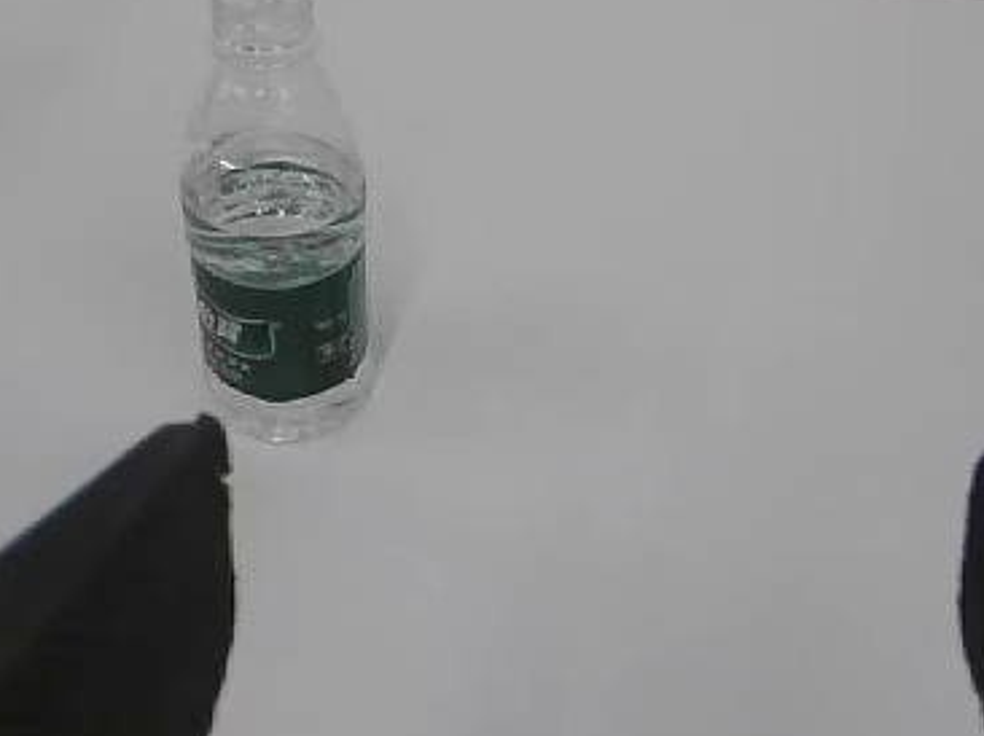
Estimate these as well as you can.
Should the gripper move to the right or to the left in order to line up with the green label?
Left
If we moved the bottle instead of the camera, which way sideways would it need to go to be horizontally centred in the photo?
Right
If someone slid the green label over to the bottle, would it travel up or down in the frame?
Up
